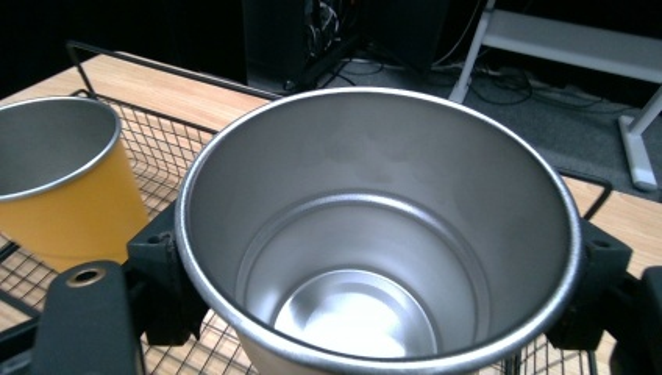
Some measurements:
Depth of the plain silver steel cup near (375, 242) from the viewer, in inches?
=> Approximately 4.9 inches.
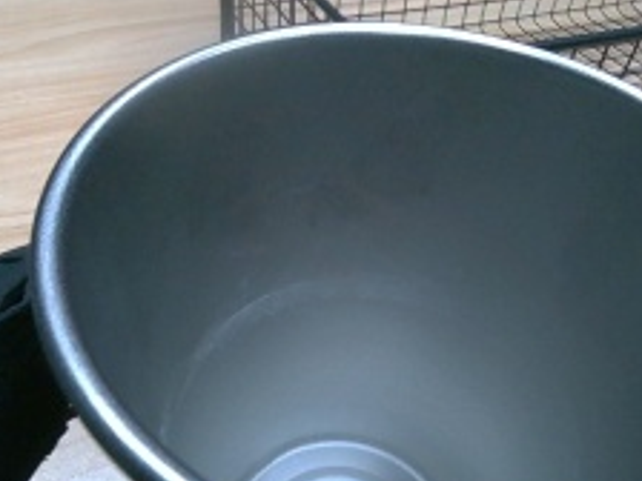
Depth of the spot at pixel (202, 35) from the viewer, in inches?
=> Approximately 12.8 inches.
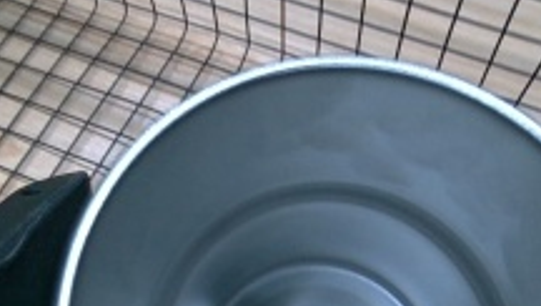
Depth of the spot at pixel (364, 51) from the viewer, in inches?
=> Approximately 8.0 inches.
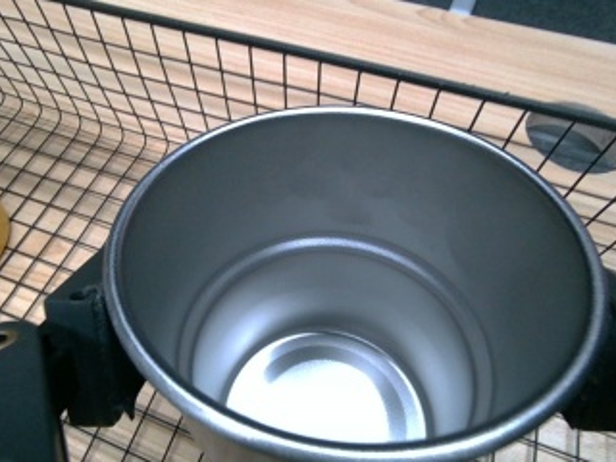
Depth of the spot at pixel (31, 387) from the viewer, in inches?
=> Approximately 2.0 inches.
